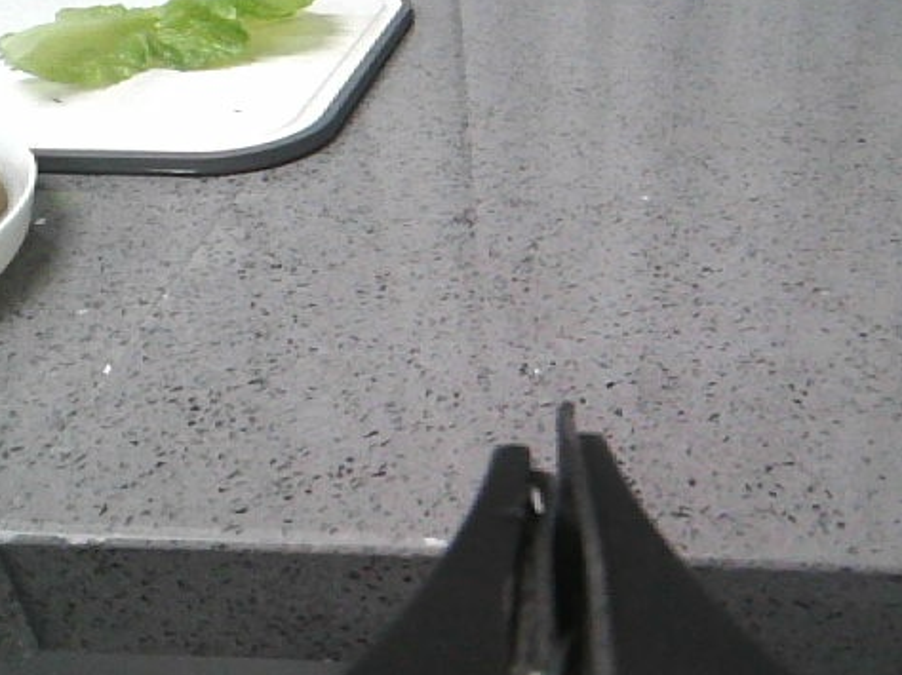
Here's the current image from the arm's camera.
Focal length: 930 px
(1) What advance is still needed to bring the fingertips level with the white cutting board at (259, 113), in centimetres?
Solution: 29.4 centimetres
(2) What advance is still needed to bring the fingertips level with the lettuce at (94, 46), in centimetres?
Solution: 33.7 centimetres
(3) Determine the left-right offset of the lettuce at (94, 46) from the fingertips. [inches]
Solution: 8.1 inches to the left
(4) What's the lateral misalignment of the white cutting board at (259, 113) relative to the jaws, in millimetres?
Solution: 121 millimetres to the left
